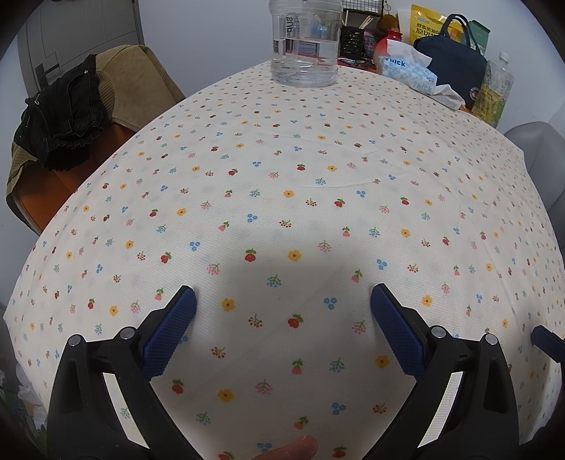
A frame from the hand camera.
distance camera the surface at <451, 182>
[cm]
17.1 centimeters
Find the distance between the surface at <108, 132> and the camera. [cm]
33.2 centimeters
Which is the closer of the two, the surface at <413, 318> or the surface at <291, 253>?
The surface at <413, 318>
